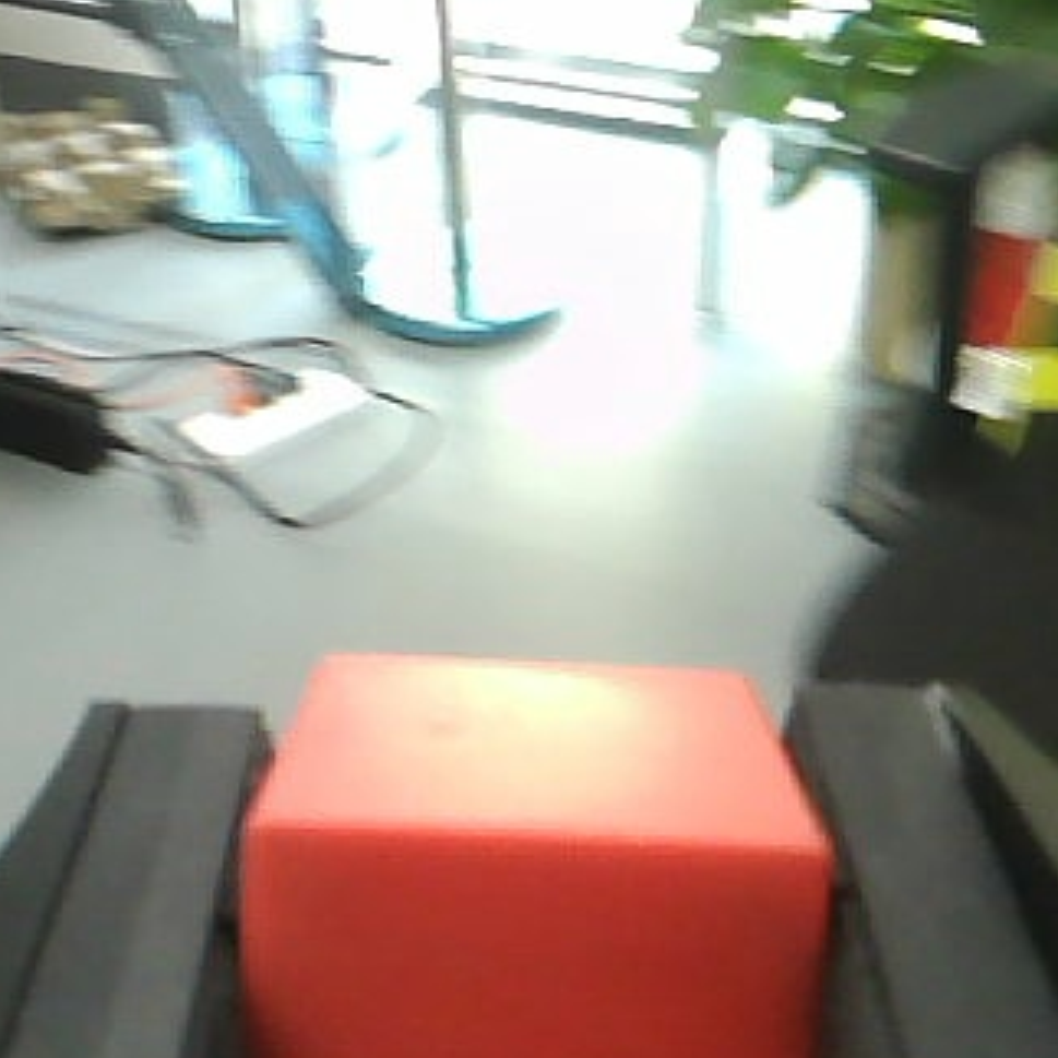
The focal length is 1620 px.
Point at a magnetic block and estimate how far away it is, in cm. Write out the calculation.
Pixel: (532, 882)
Opposite edges: (244, 928), (823, 928)
Span in pixels = 823 - 244 = 579 px
Physical span ≈ 3.1 cm
Distance from the camera = focal length · physical span / span in pixels = 1620 · 3.1 / 579 = 8.7 cm
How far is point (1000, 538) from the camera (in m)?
0.994
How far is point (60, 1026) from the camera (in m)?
0.078
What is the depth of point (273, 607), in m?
1.626
